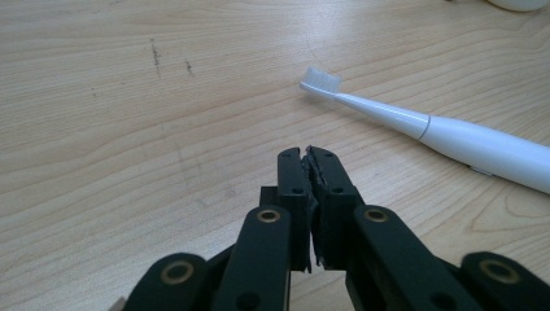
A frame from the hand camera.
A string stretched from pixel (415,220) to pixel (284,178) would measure ten centimetres.
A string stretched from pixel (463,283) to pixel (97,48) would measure twenty-four centimetres.
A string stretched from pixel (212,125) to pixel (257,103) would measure three centimetres.
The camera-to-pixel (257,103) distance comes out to nineteen centimetres.
